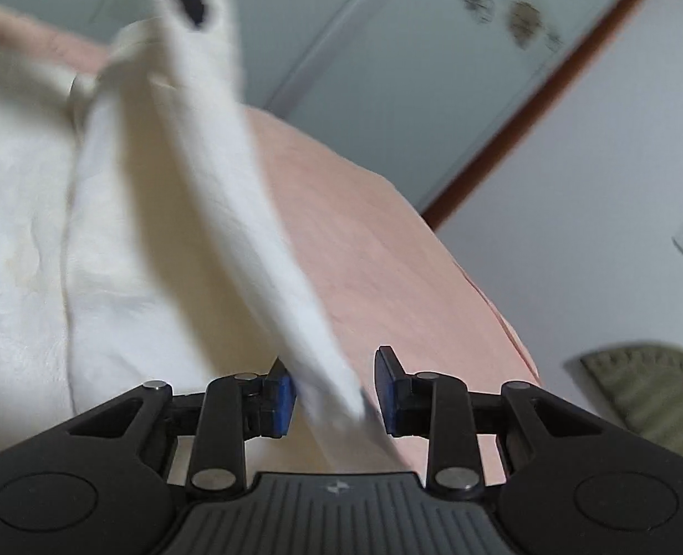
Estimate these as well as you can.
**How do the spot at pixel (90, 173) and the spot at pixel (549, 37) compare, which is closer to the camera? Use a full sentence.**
Between the spot at pixel (549, 37) and the spot at pixel (90, 173), the nearer to the camera turns out to be the spot at pixel (90, 173).

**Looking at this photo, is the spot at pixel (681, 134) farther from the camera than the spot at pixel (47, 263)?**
yes

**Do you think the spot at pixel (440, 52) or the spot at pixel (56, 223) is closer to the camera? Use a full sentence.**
Depth-wise, of the spot at pixel (440, 52) and the spot at pixel (56, 223), the nearer is the spot at pixel (56, 223).

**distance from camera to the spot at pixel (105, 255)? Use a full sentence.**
The photo places the spot at pixel (105, 255) at a depth of 7.4 inches.

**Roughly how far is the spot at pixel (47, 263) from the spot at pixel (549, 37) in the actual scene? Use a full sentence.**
The direct distance between the spot at pixel (47, 263) and the spot at pixel (549, 37) works out to 64.9 inches.

